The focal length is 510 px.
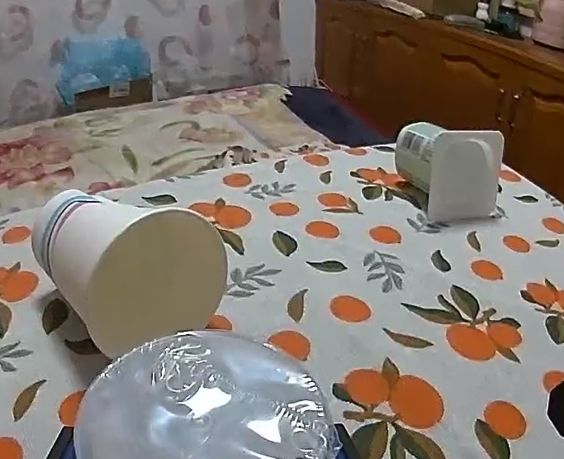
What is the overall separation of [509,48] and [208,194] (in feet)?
4.480

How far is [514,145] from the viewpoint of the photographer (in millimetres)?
1428

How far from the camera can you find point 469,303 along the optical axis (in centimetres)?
26.6

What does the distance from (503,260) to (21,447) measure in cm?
29.0

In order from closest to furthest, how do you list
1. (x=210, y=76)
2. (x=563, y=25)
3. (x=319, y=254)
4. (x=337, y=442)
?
(x=337, y=442)
(x=319, y=254)
(x=563, y=25)
(x=210, y=76)

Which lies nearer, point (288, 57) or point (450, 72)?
point (450, 72)

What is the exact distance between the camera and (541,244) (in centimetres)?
32.8

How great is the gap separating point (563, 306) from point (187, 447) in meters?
0.260

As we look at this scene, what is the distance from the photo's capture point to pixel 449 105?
1.639m

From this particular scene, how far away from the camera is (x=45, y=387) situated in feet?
0.653

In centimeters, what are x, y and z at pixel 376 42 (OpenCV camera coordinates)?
(39.4, -75.2, 192.7)

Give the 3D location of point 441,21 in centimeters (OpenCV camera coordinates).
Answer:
(56.9, -73.4, 161.5)

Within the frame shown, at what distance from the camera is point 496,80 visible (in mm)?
1438

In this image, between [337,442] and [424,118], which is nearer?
[337,442]

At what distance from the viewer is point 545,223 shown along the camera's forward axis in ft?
1.163

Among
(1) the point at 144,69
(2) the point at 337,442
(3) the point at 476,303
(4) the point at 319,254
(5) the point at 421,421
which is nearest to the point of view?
(2) the point at 337,442

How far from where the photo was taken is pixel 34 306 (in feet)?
0.807

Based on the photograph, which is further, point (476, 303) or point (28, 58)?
point (28, 58)

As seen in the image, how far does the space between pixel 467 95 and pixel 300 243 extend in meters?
1.460

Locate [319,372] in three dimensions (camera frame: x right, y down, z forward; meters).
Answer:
(0.017, 0.062, 0.218)

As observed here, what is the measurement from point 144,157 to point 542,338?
97.4 cm

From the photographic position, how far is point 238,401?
10.3cm

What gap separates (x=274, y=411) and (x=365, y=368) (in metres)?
0.128
